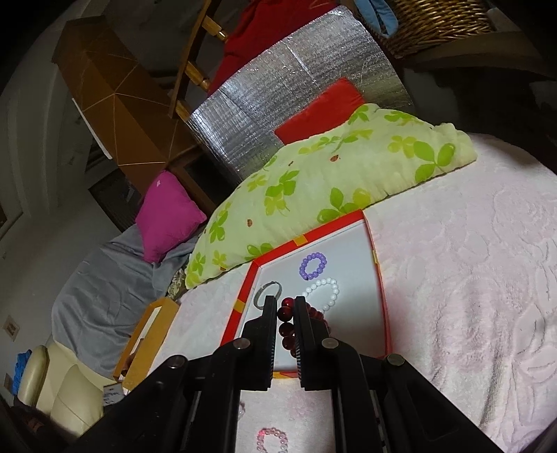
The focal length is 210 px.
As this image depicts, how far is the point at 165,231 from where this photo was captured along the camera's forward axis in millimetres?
864

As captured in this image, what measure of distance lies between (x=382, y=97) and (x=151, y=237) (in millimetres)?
1192

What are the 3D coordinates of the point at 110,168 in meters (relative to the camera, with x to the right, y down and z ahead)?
(-3.794, -1.720, 3.378)

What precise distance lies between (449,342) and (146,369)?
0.726m

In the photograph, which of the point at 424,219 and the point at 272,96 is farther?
the point at 272,96

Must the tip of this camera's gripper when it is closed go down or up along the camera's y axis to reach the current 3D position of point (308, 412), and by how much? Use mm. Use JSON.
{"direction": "down", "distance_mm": 150}

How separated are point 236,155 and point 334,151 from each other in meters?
0.747

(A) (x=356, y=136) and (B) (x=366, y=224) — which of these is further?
(A) (x=356, y=136)

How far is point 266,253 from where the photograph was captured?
471mm

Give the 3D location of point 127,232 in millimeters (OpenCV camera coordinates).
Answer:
(-902, -77, 1012)

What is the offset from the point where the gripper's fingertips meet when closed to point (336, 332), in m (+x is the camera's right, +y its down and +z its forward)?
(0.066, 0.072, 0.118)

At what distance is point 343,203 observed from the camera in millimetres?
407

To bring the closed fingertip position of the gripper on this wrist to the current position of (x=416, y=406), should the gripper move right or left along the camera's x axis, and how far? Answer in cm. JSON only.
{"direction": "right", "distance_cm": 4.1}

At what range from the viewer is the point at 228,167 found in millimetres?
1088

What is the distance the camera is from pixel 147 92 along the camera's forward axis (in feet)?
2.756

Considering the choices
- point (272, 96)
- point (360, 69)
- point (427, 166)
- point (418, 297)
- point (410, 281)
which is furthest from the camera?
point (272, 96)

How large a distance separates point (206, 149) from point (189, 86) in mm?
451

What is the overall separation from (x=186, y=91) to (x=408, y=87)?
3.834 ft

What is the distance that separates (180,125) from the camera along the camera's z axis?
1013 mm

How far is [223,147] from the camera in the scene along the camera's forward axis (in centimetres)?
101.0

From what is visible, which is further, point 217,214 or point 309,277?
point 217,214

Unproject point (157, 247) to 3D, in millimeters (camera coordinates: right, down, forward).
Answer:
(-572, 8, 870)

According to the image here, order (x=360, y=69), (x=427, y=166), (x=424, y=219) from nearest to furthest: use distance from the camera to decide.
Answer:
1. (x=424, y=219)
2. (x=427, y=166)
3. (x=360, y=69)

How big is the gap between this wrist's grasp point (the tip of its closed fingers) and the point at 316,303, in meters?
0.187

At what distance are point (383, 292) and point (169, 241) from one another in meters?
0.908

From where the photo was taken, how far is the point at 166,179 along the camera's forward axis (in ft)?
2.915

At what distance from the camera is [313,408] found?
7.39 inches
